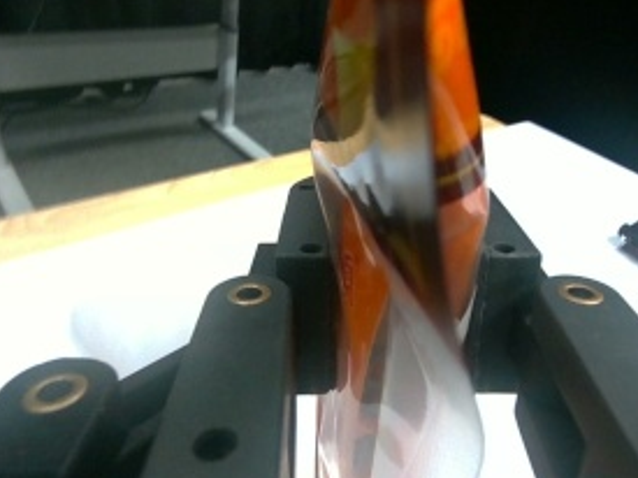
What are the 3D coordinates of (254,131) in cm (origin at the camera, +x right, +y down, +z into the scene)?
(-25.7, -43.4, 204.3)

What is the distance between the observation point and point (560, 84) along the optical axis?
1.01 meters

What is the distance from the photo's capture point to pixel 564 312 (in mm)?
70

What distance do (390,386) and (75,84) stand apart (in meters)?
1.76

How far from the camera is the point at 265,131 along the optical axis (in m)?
2.06

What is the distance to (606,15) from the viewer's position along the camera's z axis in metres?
0.91

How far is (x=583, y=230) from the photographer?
0.45 m

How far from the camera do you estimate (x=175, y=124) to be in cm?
201.9

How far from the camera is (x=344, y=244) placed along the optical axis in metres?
0.08

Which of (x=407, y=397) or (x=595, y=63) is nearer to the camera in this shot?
(x=407, y=397)

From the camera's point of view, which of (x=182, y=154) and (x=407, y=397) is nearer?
(x=407, y=397)

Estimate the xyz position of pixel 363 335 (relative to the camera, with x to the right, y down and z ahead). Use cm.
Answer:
(0.7, 1.6, 8.2)

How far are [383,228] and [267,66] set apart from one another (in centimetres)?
260.7

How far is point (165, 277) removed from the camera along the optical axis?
1.064 ft

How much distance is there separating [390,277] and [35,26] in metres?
1.93

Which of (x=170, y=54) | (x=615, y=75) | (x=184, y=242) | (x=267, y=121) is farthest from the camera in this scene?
(x=267, y=121)

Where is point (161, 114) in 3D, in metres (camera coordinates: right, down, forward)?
(-0.631, -0.501, 2.065)

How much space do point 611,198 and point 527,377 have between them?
1.704ft

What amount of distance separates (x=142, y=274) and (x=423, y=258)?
0.28 metres

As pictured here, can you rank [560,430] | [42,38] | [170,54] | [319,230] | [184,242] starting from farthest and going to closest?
[170,54] → [42,38] → [184,242] → [319,230] → [560,430]

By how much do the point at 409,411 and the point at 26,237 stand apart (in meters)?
0.36

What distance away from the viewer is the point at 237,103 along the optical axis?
2.24 m

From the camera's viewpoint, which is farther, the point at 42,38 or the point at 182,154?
the point at 182,154
